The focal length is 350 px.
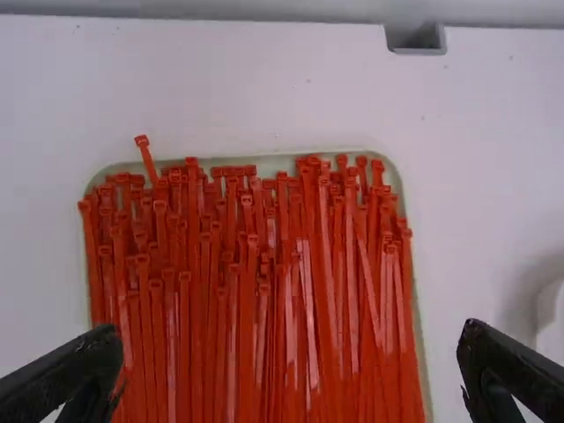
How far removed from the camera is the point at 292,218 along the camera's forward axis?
0.285 meters

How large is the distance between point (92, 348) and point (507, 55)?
449 mm

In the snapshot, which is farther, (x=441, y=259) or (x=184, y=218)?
(x=441, y=259)

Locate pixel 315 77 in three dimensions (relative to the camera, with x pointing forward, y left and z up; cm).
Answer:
(31.9, -2.4, 12.8)

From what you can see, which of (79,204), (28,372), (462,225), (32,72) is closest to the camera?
(28,372)

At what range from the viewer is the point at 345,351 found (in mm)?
281

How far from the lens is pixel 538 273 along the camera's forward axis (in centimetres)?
33.8

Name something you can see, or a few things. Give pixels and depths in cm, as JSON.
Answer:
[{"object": "bracket", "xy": [413, 37], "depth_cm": 36.5}]

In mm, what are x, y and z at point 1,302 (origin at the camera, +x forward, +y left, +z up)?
(244, 207, -63)

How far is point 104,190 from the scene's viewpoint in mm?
258

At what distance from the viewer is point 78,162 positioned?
26.7 cm

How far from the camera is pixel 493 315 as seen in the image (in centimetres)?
32.2

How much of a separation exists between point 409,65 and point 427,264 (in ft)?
0.644

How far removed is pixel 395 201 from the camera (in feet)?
1.015

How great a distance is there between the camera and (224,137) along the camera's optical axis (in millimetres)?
293

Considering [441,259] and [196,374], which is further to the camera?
[441,259]

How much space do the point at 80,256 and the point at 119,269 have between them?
0.112 ft

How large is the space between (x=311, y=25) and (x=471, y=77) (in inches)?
6.88
